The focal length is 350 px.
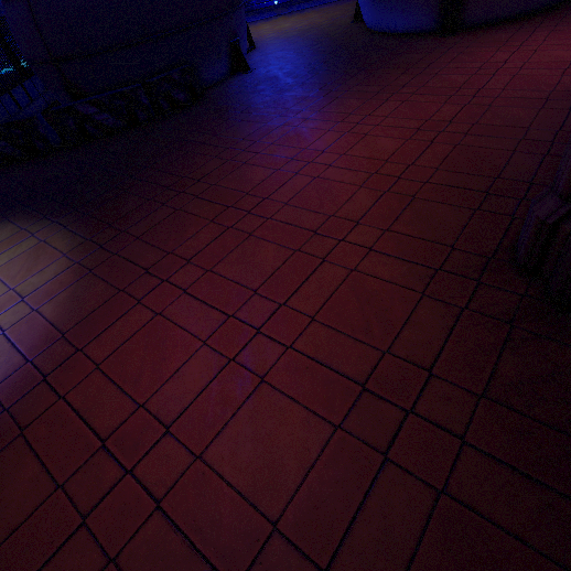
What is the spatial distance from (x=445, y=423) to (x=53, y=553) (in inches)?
128

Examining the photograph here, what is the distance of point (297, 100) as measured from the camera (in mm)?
9208

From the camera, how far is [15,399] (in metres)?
3.94

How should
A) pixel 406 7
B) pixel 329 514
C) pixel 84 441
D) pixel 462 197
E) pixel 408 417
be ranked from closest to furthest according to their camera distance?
1. pixel 329 514
2. pixel 408 417
3. pixel 84 441
4. pixel 462 197
5. pixel 406 7

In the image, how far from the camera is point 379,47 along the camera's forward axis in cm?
1137

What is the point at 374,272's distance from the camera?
4.26m

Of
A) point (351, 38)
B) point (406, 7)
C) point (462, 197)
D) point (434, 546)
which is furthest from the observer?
point (351, 38)

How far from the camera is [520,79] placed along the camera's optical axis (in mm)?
7498

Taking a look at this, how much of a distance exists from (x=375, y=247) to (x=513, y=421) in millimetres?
2479

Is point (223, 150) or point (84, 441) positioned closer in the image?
point (84, 441)

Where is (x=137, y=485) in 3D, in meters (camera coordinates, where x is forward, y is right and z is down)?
(3.02, -1.25, 1.70)

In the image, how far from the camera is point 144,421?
3438 millimetres

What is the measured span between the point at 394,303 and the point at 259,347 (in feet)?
5.08

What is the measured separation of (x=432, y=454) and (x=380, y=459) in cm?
40

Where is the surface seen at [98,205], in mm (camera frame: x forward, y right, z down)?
(6994, -3647, -1561)

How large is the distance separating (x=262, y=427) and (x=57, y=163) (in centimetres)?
932

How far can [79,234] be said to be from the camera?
6.32 m

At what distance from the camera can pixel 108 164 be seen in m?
8.45

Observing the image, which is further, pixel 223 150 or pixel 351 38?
pixel 351 38

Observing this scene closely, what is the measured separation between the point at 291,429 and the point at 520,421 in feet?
6.11

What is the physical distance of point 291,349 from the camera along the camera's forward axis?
3.69m

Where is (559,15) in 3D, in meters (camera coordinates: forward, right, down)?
(10.25, 8.12, -7.97)

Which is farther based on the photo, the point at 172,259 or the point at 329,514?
the point at 172,259
